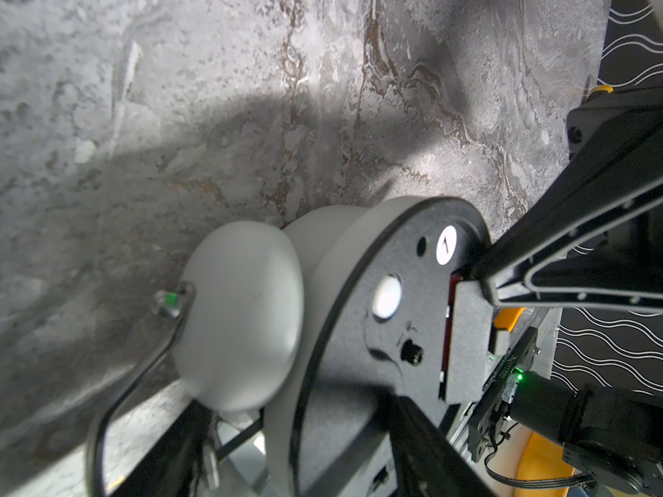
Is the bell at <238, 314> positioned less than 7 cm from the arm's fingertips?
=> yes
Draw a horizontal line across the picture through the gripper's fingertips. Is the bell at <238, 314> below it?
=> no
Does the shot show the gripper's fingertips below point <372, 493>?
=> no
